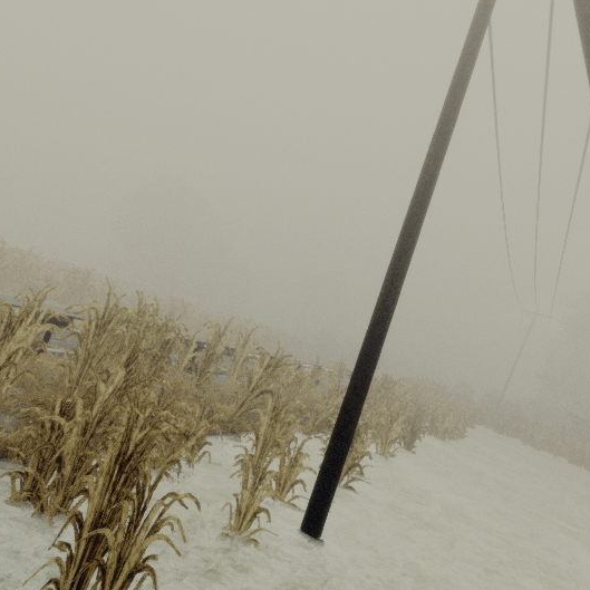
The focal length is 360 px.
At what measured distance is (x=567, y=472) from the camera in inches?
820

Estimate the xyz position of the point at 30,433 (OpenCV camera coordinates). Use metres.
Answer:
(-2.58, 1.35, 3.44)

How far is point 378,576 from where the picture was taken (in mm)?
5043

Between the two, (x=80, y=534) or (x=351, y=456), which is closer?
(x=80, y=534)

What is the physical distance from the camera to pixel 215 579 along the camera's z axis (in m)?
3.87

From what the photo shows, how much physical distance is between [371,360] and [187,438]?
271 centimetres

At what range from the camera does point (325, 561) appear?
194 inches

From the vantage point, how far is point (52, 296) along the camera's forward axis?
16.2 m

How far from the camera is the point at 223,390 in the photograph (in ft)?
28.4

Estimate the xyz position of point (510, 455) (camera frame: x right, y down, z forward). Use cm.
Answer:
(1274, 953, 2131)

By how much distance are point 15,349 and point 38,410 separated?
1039mm

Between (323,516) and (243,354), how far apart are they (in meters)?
5.91

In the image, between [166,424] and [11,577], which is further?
[166,424]

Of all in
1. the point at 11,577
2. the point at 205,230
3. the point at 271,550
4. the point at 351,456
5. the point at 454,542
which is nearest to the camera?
the point at 11,577

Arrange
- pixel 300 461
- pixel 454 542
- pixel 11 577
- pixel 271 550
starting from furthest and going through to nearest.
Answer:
pixel 454 542 > pixel 300 461 > pixel 271 550 > pixel 11 577

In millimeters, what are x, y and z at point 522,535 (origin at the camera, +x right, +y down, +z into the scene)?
(5590, 5935, 8848)

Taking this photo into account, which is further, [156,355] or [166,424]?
[156,355]

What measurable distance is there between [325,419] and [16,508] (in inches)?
256

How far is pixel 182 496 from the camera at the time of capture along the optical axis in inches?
113

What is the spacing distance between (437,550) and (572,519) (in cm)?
900

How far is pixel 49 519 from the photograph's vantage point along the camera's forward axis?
132 inches

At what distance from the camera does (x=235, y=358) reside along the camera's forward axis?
1003 cm
